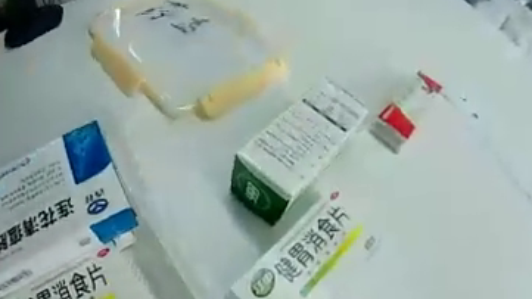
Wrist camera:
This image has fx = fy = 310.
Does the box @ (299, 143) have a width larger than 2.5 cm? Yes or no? yes
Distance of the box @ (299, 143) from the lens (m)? The depth is 0.224 m.
